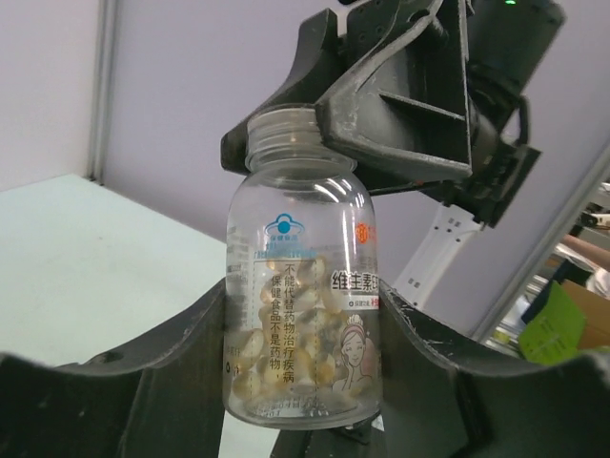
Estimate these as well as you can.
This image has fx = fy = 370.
depth to the spot at pixel <596, 33> ... 59.8 centimetres
straight-line distance the spot at pixel <346, 125> to the spot at pixel <224, 30> ... 77.6 centimetres
the spot at pixel <457, 147> distance from viewpoint ... 15.7 centimetres
distance camera to the spot at pixel <346, 125> ... 11.7 centimetres
